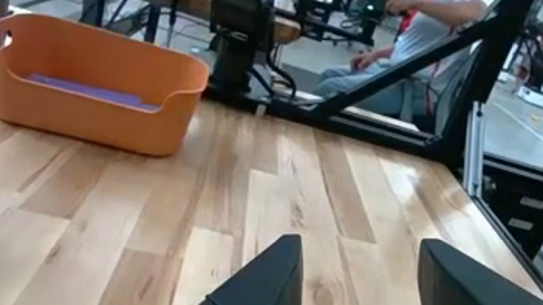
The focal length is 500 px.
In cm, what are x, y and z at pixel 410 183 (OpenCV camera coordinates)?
(19.4, 4.3, 67.9)

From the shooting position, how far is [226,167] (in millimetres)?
556

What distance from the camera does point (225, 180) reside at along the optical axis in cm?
53.1

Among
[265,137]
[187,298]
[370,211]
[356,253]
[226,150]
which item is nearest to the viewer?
[187,298]

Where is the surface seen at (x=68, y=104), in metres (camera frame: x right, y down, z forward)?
(-0.187, -0.044, 0.490)

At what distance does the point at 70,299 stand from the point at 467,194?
564 millimetres

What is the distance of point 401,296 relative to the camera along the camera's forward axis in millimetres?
419

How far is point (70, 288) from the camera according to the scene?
1.078ft

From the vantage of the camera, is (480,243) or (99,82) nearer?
(480,243)

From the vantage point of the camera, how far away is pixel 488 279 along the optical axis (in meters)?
0.079

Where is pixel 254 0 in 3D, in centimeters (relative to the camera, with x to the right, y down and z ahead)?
(-2.1, -20.3, 69.0)

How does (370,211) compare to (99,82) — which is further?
(99,82)

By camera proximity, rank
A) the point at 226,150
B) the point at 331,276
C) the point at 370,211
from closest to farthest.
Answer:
1. the point at 331,276
2. the point at 370,211
3. the point at 226,150

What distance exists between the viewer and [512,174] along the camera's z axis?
799 mm

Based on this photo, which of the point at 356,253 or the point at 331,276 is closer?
the point at 331,276

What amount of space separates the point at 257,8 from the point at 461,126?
0.359 m

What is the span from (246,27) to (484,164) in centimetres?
43.8

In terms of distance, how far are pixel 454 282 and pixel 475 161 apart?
0.701m

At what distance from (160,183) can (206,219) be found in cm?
6.6

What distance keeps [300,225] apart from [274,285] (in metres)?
0.412

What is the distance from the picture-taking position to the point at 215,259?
39.9 cm

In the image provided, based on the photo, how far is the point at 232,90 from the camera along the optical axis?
2.474ft

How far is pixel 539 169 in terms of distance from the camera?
0.855 meters
